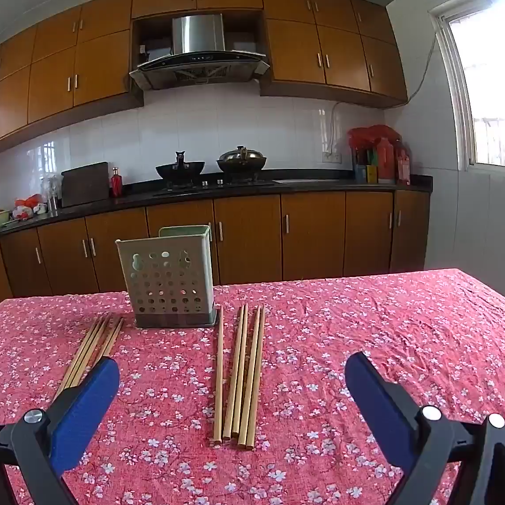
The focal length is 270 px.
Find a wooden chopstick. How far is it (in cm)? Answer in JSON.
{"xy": [261, 330], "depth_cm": 38.7}
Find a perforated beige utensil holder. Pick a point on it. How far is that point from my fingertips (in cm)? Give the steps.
Where the fingertips would meet: at (235, 354), depth ≈ 12.9 cm
Perforated beige utensil holder: at (166, 270), depth ≈ 37.7 cm
Ahead = object depth − fingertip depth = 37.7 − 12.9 = 24.8 cm
Right of the fingertips ≈ -9.5 cm
Down from the fingertips ≈ -4.9 cm
Straight-line distance = √(ahead² + right² + down²) = √(24.8² + (-9.5)² + (-4.9)²) = 27.0 cm
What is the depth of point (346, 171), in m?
1.98
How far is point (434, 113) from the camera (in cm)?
124.4
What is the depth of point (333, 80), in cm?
139.7
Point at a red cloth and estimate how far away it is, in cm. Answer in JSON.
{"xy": [168, 497], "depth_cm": 16.1}
